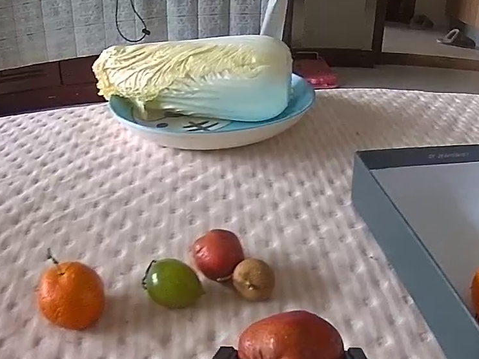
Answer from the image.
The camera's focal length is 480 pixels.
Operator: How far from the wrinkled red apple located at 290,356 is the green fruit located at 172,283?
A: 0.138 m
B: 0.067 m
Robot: A: 0.138 m
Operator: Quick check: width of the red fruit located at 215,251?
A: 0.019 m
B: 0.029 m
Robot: B: 0.029 m
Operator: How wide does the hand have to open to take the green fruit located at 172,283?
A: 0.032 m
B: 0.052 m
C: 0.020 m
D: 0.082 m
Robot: A: 0.032 m
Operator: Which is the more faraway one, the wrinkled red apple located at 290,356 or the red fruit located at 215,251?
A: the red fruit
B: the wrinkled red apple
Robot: A: the red fruit
